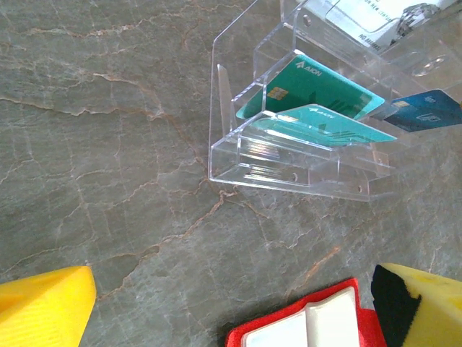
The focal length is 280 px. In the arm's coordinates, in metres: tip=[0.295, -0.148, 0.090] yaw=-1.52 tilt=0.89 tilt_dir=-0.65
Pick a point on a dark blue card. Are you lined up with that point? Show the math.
Dark blue card: at (429, 110)
Where the gripper would land if lowered straight down: (143, 259)
Gap right in the picture ≈ 0.185 m
Gap up in the picture ≈ 0.102 m
Picture right, in the arm's axes = (cos(yaw), sin(yaw)) = (cos(-1.52), sin(-1.52)) = (0.051, -0.999)
Picture up, in the arm's axes = (-sin(yaw), cos(yaw)) = (0.999, 0.051)
Move = gap right × picture right + gap up × picture up = 0.185 × (0.051, -0.999) + 0.102 × (0.999, 0.051) = (0.111, -0.180) m
Goal = tip + move = (0.295, -0.148) + (0.111, -0.180) = (0.406, -0.328) m
Length of the move = √(0.111² + (-0.180)²) = 0.211 m
Lined up (within 0.02 m)? 0.211 ≥ 0.02, so no
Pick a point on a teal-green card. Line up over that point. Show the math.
Teal-green card: at (310, 123)
Where the gripper would land if lowered straight down: (143, 259)
Gap right in the picture ≈ 0.073 m
Gap up in the picture ≈ 0.075 m
Picture right, in the arm's axes = (cos(yaw), sin(yaw)) = (cos(-1.52), sin(-1.52)) = (0.051, -0.999)
Picture up, in the arm's axes = (-sin(yaw), cos(yaw)) = (0.999, 0.051)
Move = gap right × picture right + gap up × picture up = 0.073 × (0.051, -0.999) + 0.075 × (0.999, 0.051) = (0.079, -0.069) m
Goal = tip + move = (0.295, -0.148) + (0.079, -0.069) = (0.374, -0.217) m
Length of the move = √(0.079² + (-0.069)²) = 0.105 m
Already lined up (within 0.02 m)? 0.105 ≥ 0.02, so no
